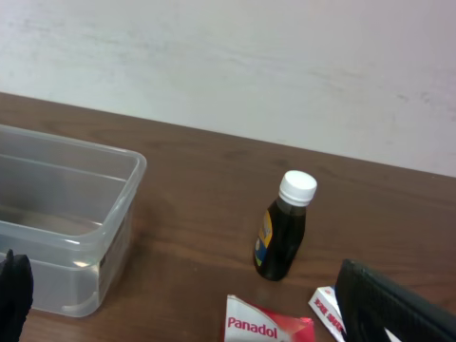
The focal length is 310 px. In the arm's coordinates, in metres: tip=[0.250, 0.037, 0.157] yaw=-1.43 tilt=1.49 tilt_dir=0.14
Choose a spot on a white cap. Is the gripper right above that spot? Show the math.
White cap: pixel (298, 184)
Spot straight below the gripper: below the image
Offset right in the image ≈ 0.104 m
Offset up in the image ≈ 0.166 m
Image right, in the arm's axes = (cos(yaw), sin(yaw)) = (cos(-1.43), sin(-1.43)) = (0.140, -0.990)
Image up, in the arm's axes = (-sin(yaw), cos(yaw)) = (0.990, 0.140)
Move = offset right · image right + offset up · image up = 0.104 · (0.140, -0.990) + 0.166 · (0.990, 0.140) = (0.179, -0.080) m
New position = tip + move = (0.250, 0.037) + (0.179, -0.080) = (0.429, -0.043) m
Distance to move = √(0.179² + (-0.080)²) = 0.196 m
Lined up (within 0.02 m)? 0.196 ≥ 0.02, so no
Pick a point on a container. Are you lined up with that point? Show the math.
Container: pixel (65, 180)
Spot straight below the gripper: below the image
Offset right in the image ≈ -0.120 m
Offset up in the image ≈ 0.214 m
Image right, in the arm's axes = (cos(yaw), sin(yaw)) = (cos(-1.43), sin(-1.43)) = (0.140, -0.990)
Image up, in the arm's axes = (-sin(yaw), cos(yaw)) = (0.990, 0.140)
Move = offset right · image right + offset up · image up = -0.120 · (0.140, -0.990) + 0.214 · (0.990, 0.140) = (0.195, 0.149) m
New position = tip + move = (0.250, 0.037) + (0.195, 0.149) = (0.445, 0.186) m
Distance to move = √(0.195² + 0.149²) = 0.245 m
Lined up (within 0.02 m)? 0.245 ≥ 0.02, so no
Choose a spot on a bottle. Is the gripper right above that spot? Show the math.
Bottle: pixel (282, 231)
Spot straight below the gripper: below the image
Offset right in the image ≈ 0.100 m
Offset up in the image ≈ 0.159 m
Image right, in the arm's axes = (cos(yaw), sin(yaw)) = (cos(-1.43), sin(-1.43)) = (0.140, -0.990)
Image up, in the arm's axes = (-sin(yaw), cos(yaw)) = (0.990, 0.140)
Move = offset right · image right + offset up · image up = 0.100 · (0.140, -0.990) + 0.159 · (0.990, 0.140) = (0.171, -0.077) m
New position = tip + move = (0.250, 0.037) + (0.171, -0.077) = (0.421, -0.040) m
Distance to move = √(0.171² + (-0.077)²) = 0.188 m
Lined up (within 0.02 m)? 0.188 ≥ 0.02, so no
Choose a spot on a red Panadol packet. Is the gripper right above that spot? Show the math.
Red Panadol packet: pixel (255, 324)
Spot straight below the gripper: below the image
Offset right in the image ≈ 0.065 m
Offset up in the image ≈ 0.084 m
Image right, in the arm's axes = (cos(yaw), sin(yaw)) = (cos(-1.43), sin(-1.43)) = (0.140, -0.990)
Image up, in the arm's axes = (-sin(yaw), cos(yaw)) = (0.990, 0.140)
Move = offset right · image right + offset up · image up = 0.065 · (0.140, -0.990) + 0.084 · (0.990, 0.140) = (0.092, -0.053) m
New position = tip + move = (0.250, 0.037) + (0.092, -0.053) = (0.342, -0.016) m
Distance to move = √(0.092² + (-0.053)²) = 0.106 m
Lined up (within 0.02 m)? 0.106 ≥ 0.02, so no
